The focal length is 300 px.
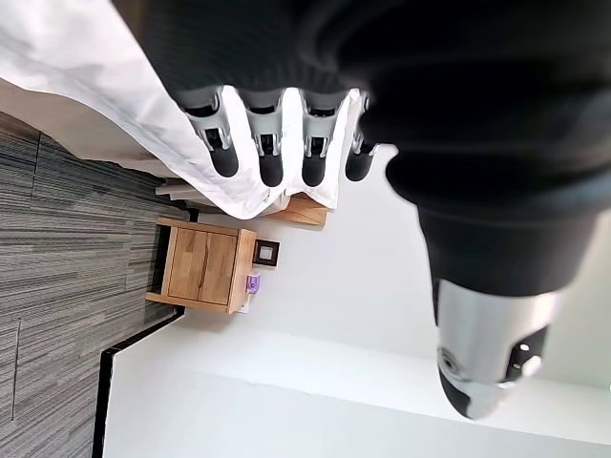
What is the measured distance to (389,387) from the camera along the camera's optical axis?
125.3 centimetres

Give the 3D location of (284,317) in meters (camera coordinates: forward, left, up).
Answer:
(1.656, 0.154, -0.391)

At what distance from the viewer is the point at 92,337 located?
1.090 meters

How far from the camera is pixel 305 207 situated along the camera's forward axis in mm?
1580

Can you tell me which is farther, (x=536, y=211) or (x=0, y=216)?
(x=0, y=216)

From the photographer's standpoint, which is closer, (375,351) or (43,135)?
(43,135)

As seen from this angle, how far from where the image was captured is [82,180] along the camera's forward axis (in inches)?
36.71

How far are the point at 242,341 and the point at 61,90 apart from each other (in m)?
1.334

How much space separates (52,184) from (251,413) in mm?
994

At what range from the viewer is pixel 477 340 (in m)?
0.099

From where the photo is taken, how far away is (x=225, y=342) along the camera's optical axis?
144.5cm

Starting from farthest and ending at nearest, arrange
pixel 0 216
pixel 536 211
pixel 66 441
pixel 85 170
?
pixel 66 441 → pixel 85 170 → pixel 0 216 → pixel 536 211

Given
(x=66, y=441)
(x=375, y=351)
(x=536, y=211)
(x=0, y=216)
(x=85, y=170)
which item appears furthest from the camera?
(x=375, y=351)

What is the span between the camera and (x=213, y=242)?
1344 mm

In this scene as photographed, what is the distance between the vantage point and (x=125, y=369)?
116.9 centimetres

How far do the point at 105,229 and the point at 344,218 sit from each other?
3.552 feet

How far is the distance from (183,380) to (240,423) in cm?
27.1

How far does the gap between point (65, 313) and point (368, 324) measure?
1.303 meters

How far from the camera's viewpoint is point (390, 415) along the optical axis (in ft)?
3.627

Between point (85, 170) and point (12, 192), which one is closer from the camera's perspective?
point (12, 192)

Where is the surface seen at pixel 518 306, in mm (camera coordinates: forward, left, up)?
(80, -55, -16)

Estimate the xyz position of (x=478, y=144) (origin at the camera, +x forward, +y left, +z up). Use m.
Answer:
(0.057, -0.032, 0.020)

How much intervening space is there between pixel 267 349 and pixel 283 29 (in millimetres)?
1483
